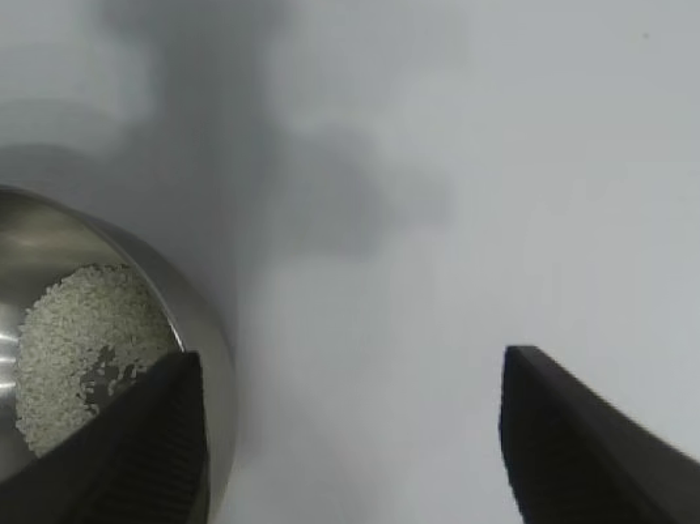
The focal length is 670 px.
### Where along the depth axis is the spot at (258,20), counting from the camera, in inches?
12.6 in

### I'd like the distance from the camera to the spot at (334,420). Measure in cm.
31.4 cm

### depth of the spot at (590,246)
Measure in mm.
289 mm

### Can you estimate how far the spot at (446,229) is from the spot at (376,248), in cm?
3.3 cm

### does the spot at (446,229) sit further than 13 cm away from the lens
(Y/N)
Y

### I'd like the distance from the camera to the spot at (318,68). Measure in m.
0.314 m

